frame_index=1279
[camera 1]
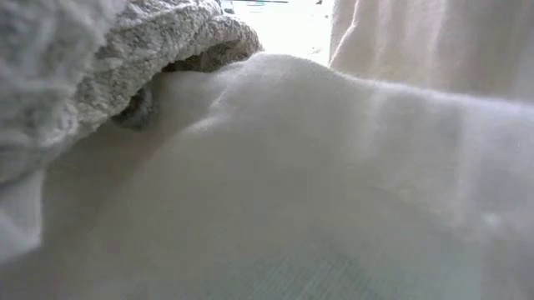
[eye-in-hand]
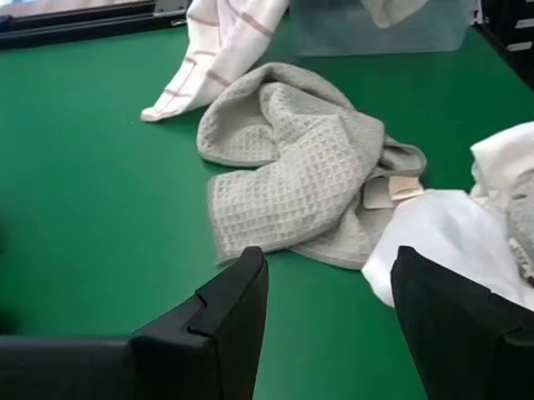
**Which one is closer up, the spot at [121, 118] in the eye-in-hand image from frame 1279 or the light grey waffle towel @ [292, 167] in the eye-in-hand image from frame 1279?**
Out of the spot at [121, 118] in the eye-in-hand image from frame 1279 and the light grey waffle towel @ [292, 167] in the eye-in-hand image from frame 1279, closest to the camera is the light grey waffle towel @ [292, 167] in the eye-in-hand image from frame 1279.

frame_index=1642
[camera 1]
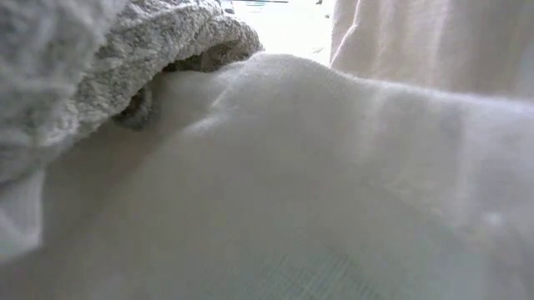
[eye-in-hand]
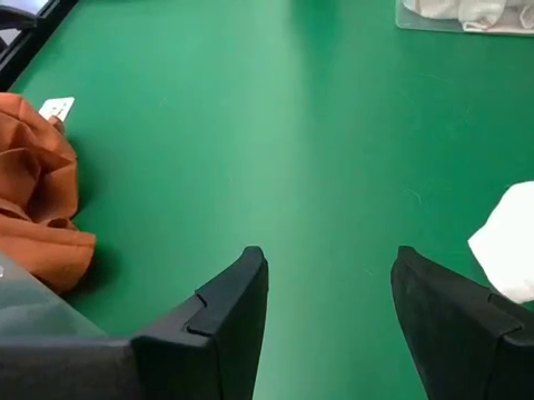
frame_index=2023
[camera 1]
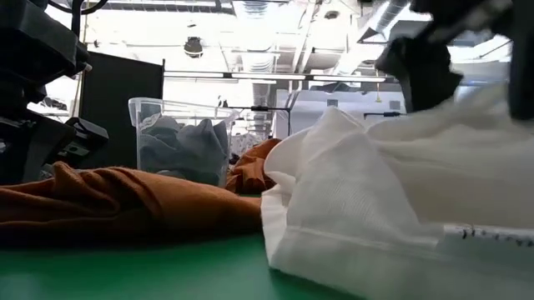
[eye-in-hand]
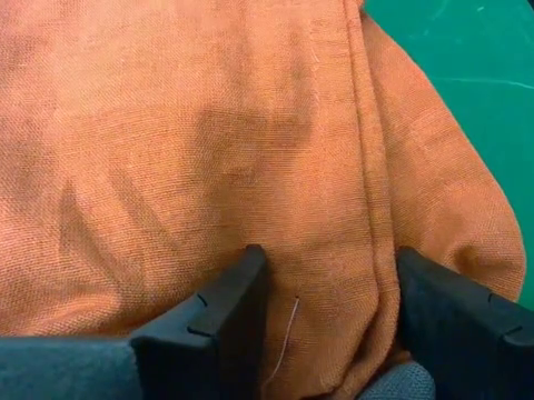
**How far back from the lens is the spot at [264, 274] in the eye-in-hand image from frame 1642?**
The spot at [264, 274] in the eye-in-hand image from frame 1642 lies at roughly 9cm from the camera.

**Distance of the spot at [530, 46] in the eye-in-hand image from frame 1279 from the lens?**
Looking through the camera, the spot at [530, 46] in the eye-in-hand image from frame 1279 is about 65cm away.

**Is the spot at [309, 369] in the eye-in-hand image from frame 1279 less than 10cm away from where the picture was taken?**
nope

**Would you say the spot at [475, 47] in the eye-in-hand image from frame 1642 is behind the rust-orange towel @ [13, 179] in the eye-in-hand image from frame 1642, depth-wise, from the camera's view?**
yep

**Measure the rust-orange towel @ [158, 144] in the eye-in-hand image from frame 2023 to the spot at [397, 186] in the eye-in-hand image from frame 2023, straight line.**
Straight-line distance, the rust-orange towel @ [158, 144] in the eye-in-hand image from frame 2023 to the spot at [397, 186] in the eye-in-hand image from frame 2023: 8cm.

